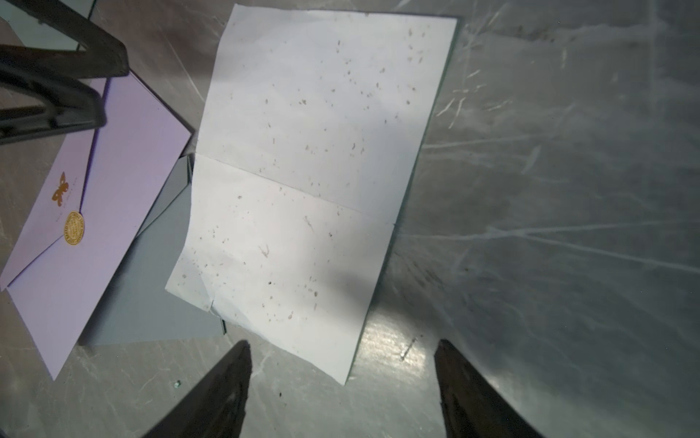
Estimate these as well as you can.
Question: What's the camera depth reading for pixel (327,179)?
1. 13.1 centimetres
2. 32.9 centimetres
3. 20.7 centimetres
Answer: 1. 13.1 centimetres

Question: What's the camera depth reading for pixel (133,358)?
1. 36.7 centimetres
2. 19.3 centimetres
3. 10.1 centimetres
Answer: 2. 19.3 centimetres

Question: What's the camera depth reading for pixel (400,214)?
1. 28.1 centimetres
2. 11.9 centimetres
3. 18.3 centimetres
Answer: 2. 11.9 centimetres

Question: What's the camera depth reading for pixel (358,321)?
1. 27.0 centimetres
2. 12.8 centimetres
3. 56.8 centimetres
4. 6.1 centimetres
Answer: 2. 12.8 centimetres

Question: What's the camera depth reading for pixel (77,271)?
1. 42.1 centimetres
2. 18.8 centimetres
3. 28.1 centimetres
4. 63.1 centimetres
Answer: 2. 18.8 centimetres

